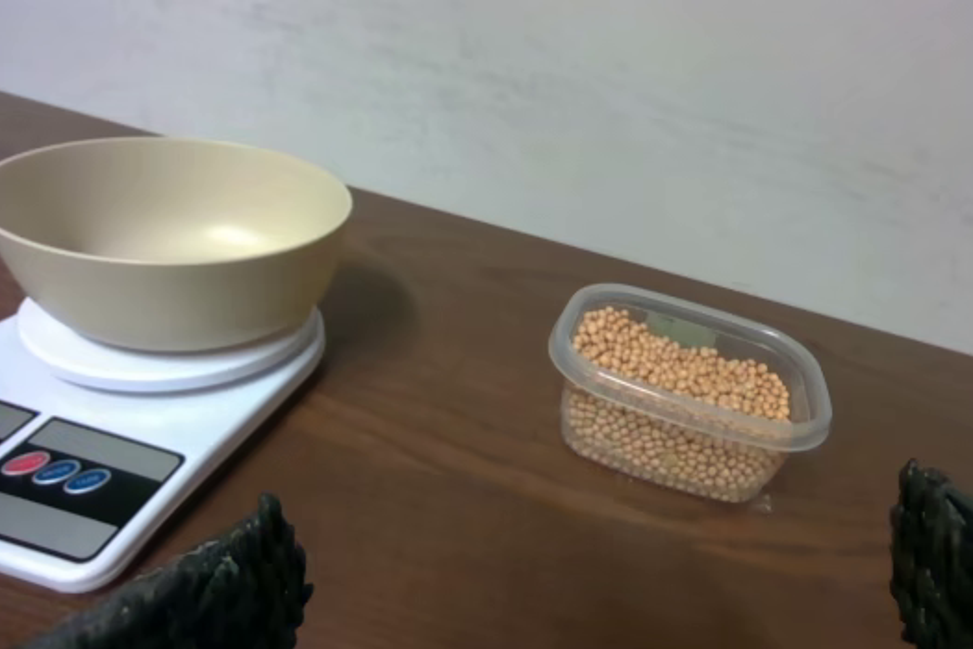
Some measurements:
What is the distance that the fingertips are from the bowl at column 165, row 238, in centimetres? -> I'd put it at 38.7 centimeters.
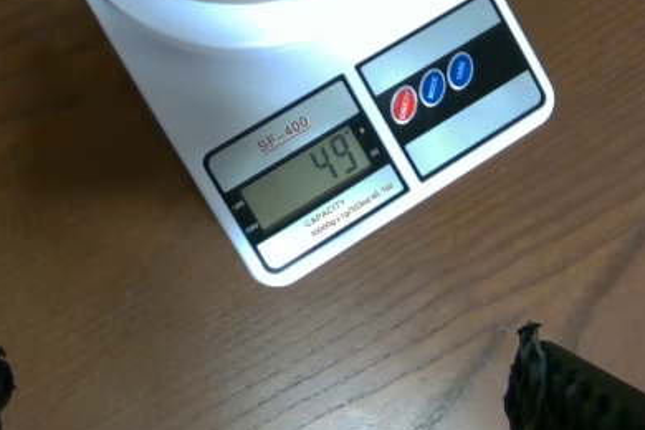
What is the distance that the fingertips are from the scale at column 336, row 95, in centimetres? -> I'd put it at 14.3 centimeters.
